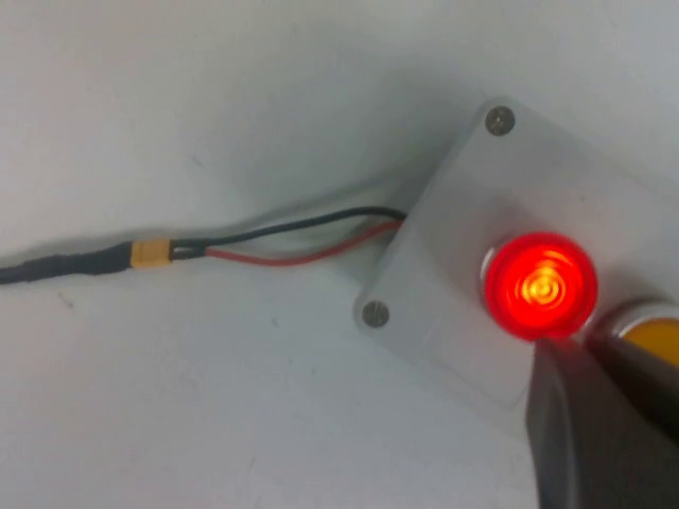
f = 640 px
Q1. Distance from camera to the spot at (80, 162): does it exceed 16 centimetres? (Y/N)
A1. Y

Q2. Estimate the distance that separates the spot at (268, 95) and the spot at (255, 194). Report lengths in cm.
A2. 3.9 centimetres

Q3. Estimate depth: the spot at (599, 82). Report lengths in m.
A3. 0.232 metres

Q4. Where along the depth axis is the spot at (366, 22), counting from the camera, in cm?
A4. 24.5 centimetres

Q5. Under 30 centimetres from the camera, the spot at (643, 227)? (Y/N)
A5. Y

